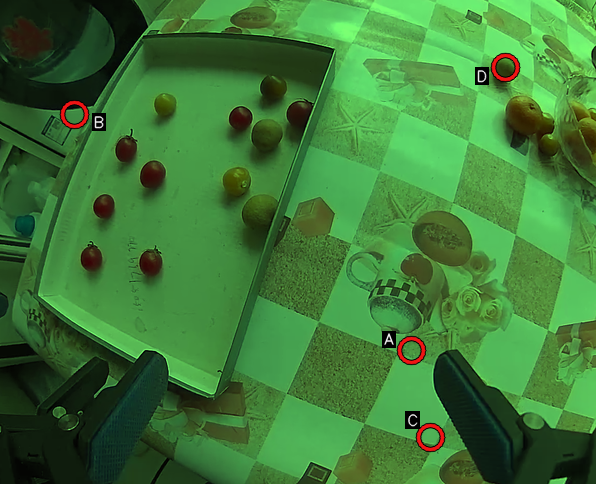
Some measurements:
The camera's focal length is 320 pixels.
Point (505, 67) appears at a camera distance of 23.2 cm.
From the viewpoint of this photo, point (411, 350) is 22.2 cm away.
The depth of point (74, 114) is 76.9 cm.
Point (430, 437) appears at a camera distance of 20.7 cm.
